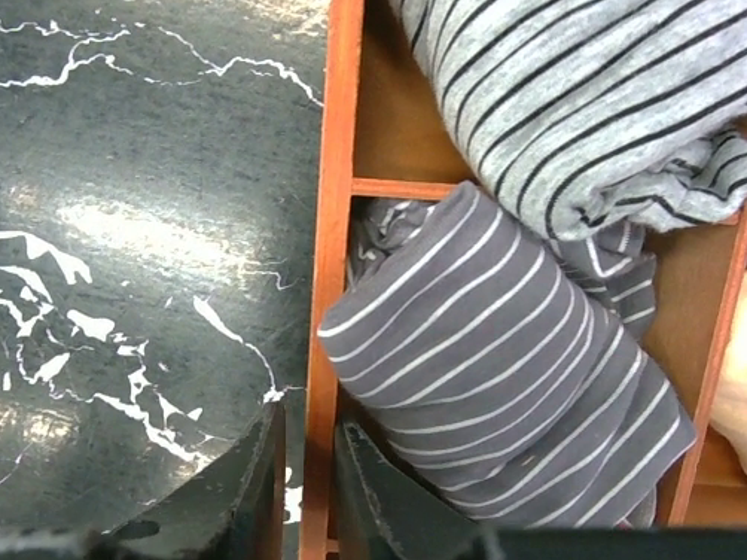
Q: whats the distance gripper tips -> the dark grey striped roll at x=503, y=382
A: That's about 0.053 meters.
